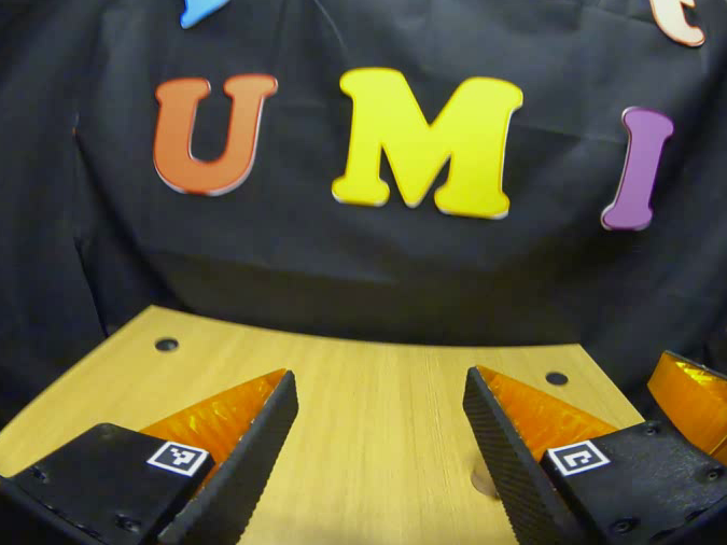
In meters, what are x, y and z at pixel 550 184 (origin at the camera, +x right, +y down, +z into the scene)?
(0.269, -0.138, 0.426)

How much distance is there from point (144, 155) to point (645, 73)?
2.688 ft

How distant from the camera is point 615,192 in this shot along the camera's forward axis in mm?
413

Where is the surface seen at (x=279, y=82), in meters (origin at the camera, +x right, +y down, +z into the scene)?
(-0.122, -0.291, 0.396)

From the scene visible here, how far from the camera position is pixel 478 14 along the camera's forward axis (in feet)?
1.07

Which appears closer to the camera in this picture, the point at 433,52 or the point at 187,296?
the point at 433,52

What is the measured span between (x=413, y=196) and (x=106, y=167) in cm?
52.4

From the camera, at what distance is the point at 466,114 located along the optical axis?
0.39m

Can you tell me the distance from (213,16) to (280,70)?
0.576ft

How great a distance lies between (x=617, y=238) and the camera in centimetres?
44.8

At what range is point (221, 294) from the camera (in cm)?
53.4

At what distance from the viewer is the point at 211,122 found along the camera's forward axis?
1.380 ft

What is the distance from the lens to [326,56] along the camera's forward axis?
0.38 meters

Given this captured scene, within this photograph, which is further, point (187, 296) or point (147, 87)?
point (187, 296)

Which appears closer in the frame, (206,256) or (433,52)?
(433,52)

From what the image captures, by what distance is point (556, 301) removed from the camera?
505 millimetres

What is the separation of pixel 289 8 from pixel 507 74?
33.4cm

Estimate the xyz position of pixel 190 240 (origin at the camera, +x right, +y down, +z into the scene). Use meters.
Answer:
(-0.276, -0.050, 0.496)

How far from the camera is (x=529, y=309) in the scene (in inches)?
20.24

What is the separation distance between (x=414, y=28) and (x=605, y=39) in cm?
30.3
